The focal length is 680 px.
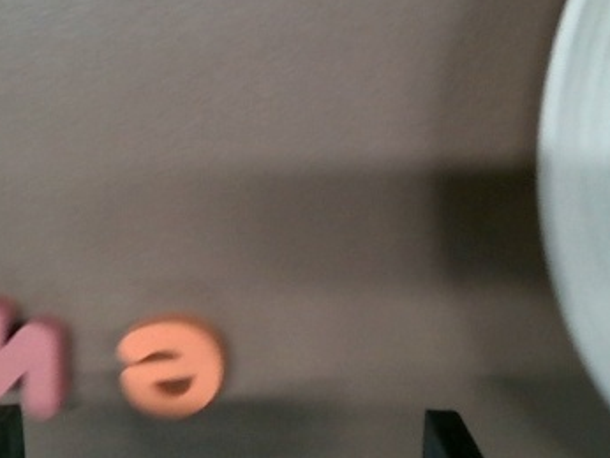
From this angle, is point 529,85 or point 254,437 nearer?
point 529,85

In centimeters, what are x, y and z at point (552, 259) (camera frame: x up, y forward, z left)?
(-0.6, 14.6, -5.2)

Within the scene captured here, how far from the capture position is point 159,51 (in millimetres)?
162

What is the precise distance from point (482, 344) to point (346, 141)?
0.063 meters

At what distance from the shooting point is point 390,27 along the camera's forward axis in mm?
161

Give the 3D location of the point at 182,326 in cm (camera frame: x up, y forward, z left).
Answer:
(-2.4, 17.1, 3.1)

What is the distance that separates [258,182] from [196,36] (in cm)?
3.9

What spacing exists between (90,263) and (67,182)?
22 mm

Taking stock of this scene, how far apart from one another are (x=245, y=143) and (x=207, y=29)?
0.029 meters

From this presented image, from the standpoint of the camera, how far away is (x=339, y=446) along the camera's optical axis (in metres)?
0.186

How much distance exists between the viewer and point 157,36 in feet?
0.528

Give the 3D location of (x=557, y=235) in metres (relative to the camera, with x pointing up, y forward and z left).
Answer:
(-0.001, 0.145, -0.052)

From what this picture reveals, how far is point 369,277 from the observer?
17.5 centimetres

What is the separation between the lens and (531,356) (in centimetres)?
18.0

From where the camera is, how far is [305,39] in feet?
0.529

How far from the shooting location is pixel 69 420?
184 millimetres

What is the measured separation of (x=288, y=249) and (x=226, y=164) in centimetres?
2.6

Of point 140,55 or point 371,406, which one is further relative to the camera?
point 371,406

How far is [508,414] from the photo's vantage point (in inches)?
7.24

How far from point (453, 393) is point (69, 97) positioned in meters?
0.124
